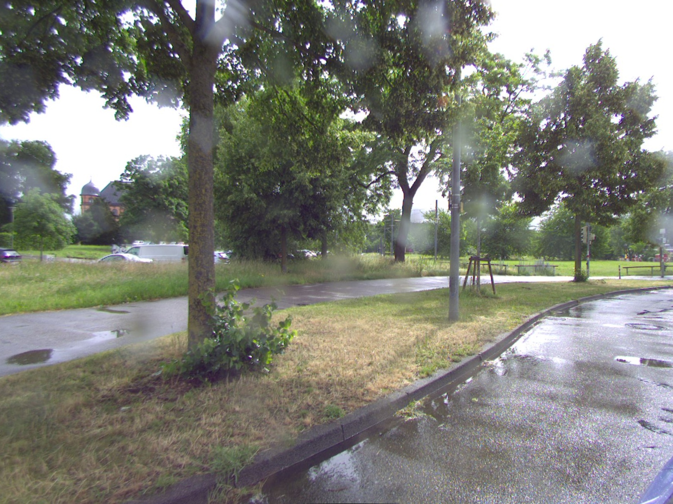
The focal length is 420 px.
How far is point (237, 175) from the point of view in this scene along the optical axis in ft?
57.9

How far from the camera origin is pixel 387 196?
26.6 metres

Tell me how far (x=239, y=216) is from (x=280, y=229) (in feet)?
6.55

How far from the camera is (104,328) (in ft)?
24.4

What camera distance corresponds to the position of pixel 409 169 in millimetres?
22467

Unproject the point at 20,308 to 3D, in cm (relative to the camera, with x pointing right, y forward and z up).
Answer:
(-659, 902, -113)

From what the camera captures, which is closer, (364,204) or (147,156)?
(364,204)

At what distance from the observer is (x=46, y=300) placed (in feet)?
31.8

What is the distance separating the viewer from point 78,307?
31.9 feet

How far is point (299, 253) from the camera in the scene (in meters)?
29.4

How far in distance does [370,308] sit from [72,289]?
7149 millimetres

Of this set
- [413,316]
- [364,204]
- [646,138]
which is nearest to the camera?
[413,316]

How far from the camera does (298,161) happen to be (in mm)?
7682

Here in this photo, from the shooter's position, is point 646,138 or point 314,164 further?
point 646,138

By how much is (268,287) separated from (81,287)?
544 centimetres

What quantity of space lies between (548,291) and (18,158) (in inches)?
2986

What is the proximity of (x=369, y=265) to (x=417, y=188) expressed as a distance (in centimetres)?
590

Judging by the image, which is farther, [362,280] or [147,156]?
[147,156]

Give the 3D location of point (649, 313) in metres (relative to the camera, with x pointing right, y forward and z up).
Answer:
(7.71, 9.98, -1.47)

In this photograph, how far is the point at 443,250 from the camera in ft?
216

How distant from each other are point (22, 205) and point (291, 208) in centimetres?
2828

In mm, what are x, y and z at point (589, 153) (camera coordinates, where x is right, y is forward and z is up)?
(10190, 16378, 3835)

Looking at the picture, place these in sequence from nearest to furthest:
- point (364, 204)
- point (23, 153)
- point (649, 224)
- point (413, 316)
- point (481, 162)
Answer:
point (413, 316)
point (481, 162)
point (364, 204)
point (649, 224)
point (23, 153)
